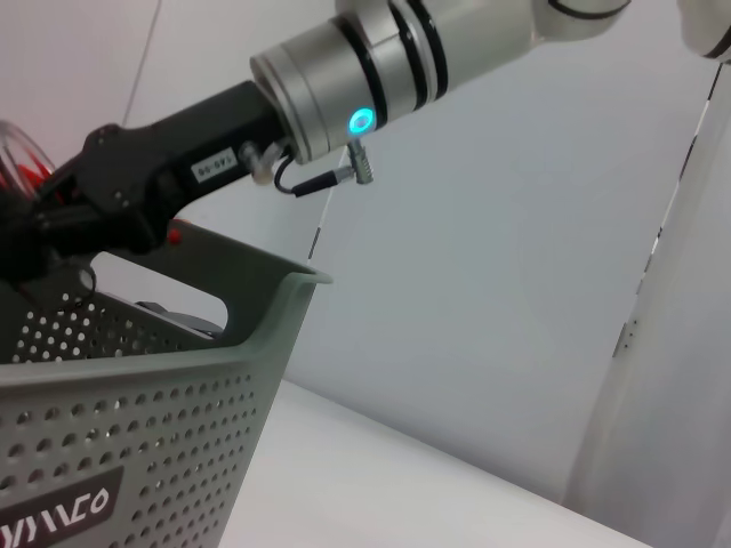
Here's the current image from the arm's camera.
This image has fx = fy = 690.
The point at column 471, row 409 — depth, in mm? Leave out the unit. 843
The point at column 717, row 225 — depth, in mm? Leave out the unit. 784
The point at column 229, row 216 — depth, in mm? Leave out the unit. 721
